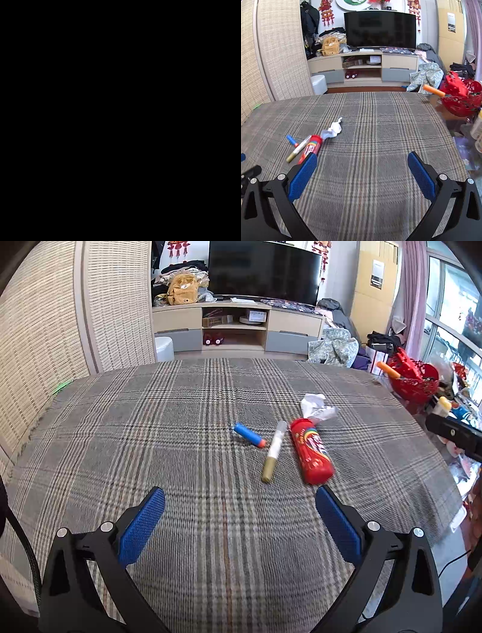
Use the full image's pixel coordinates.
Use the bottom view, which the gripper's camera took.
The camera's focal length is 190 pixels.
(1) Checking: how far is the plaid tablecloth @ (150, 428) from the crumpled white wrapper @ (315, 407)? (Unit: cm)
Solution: approx. 25.8cm
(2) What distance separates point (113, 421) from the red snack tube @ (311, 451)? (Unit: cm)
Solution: approx. 30.6cm
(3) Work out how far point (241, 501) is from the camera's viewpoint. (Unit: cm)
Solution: approx. 18.6cm
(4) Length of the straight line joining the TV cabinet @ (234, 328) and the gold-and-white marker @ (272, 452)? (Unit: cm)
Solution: approx. 136.7cm
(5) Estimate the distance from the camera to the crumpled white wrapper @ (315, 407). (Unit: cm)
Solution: approx. 27.9cm
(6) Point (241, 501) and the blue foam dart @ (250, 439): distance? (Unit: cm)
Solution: approx. 8.0cm
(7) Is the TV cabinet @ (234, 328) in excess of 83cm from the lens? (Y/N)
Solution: Y
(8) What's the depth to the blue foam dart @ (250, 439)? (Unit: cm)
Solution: approx. 23.5cm
